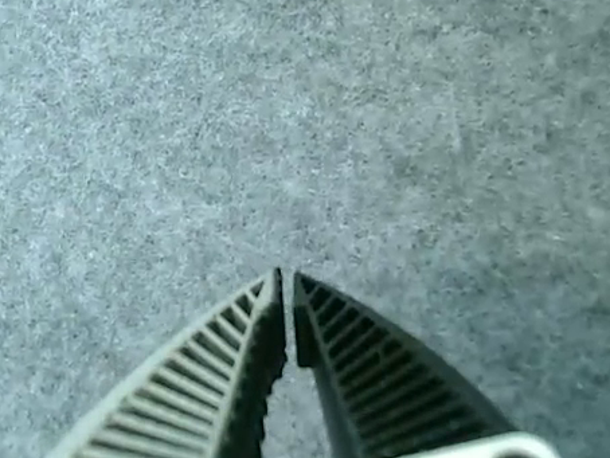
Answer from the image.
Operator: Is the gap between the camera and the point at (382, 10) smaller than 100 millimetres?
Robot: no
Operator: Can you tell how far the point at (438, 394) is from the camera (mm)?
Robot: approx. 91 millimetres
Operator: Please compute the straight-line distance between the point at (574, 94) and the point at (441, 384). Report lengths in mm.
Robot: approx. 107 millimetres
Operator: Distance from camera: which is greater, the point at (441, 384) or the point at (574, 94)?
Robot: the point at (574, 94)
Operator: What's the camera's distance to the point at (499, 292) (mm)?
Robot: approx. 163 millimetres
